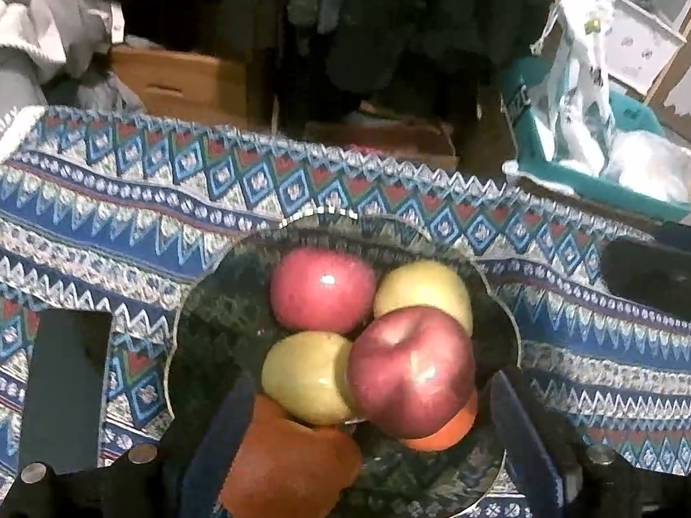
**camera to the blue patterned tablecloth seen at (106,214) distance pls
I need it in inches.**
Its depth is about 12.3 inches.

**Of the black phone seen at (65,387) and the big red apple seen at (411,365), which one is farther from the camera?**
The black phone is the farther one.

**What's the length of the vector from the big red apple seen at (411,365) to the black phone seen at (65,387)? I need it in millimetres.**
About 254 millimetres.

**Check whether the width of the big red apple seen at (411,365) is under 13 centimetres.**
yep

